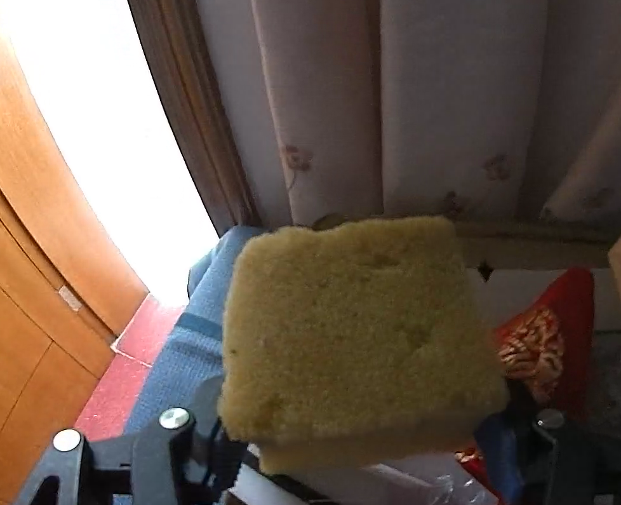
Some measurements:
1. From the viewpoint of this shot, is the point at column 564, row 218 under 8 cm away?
no
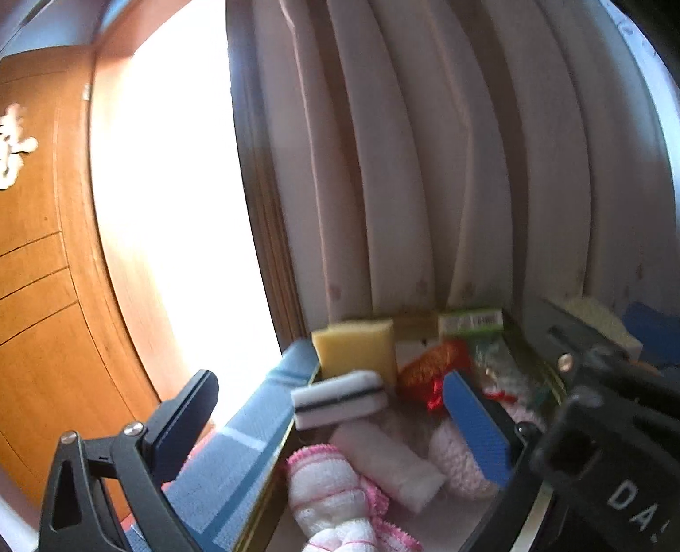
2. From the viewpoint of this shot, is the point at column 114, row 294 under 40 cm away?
no
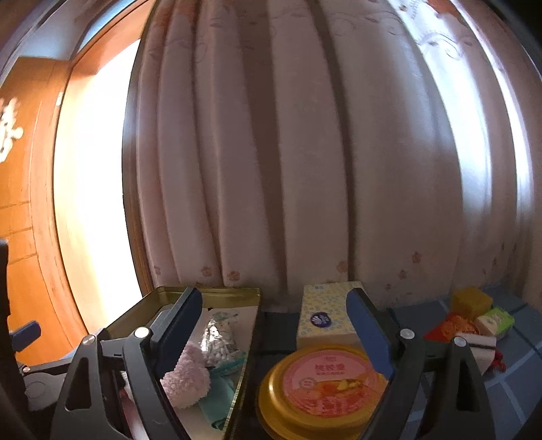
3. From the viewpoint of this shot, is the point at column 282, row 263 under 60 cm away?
yes
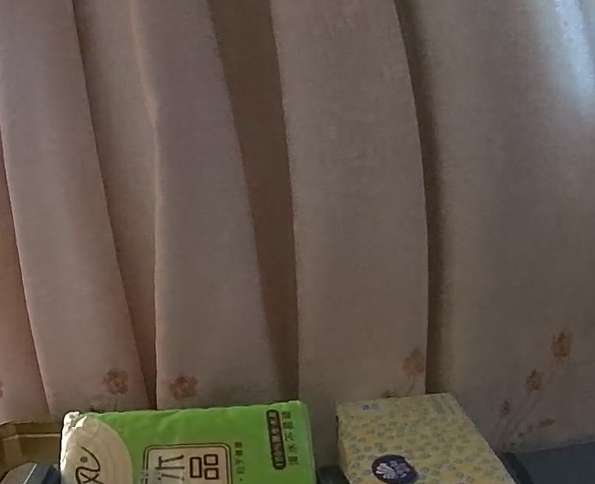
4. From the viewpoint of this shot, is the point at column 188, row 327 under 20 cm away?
no
